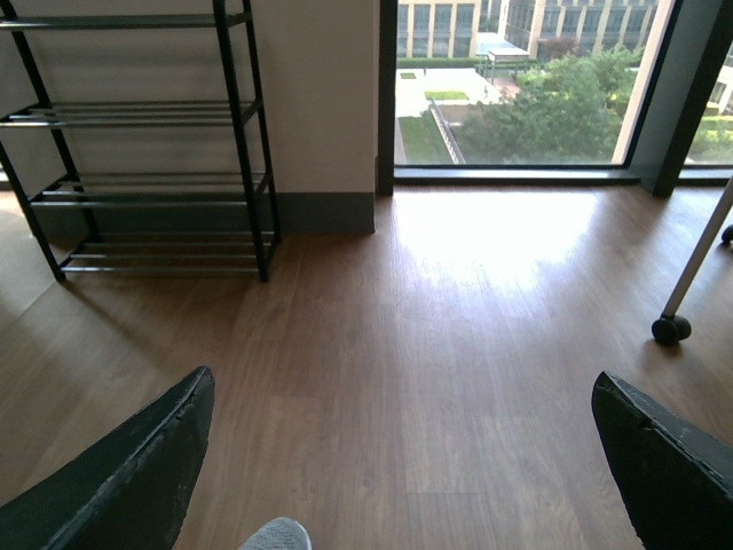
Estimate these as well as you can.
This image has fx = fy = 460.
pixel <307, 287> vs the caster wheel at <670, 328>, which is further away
pixel <307, 287>

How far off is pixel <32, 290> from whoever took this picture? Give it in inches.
40.6 in

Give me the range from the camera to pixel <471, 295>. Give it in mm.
1006 mm

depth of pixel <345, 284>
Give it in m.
1.047 m

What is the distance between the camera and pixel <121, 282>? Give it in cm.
106.1 cm

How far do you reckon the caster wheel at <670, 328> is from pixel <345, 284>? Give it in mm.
663 mm

